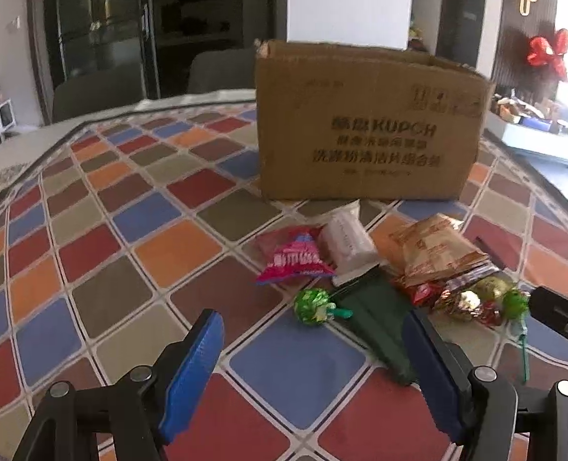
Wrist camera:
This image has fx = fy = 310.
* **the cardboard box located at (366, 134) camera distance:** 26.7 centimeters
* **nearer to lens (the checked tablecloth located at (126, 243) / the white packet located at (348, 241)):** the white packet
* **nearest pick (the point at (198, 107), the pink packet located at (296, 261)):** the pink packet located at (296, 261)
* **the dark green flat packet located at (378, 318)-to-point at (288, 206) depth gap:** 11.9 centimeters
* **the checked tablecloth located at (126, 243) ↔ the dark green flat packet located at (378, 318) distance:** 23.9 centimeters
* **the point at (361, 217) depth value:** 29.8 centimeters
